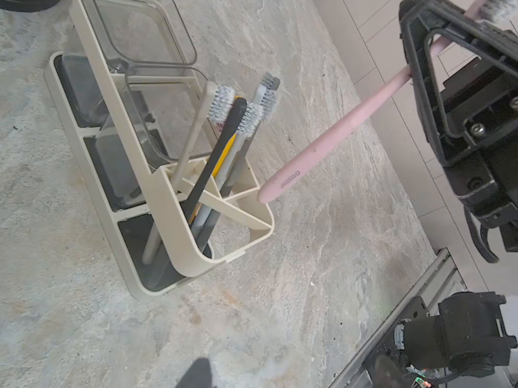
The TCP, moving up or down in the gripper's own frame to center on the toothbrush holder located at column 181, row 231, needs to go 5.5 cm down.
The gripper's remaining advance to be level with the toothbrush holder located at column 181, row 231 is 13.3 cm.
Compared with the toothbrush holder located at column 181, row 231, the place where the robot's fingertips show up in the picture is lower.
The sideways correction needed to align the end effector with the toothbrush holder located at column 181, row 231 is 7.7 cm left.
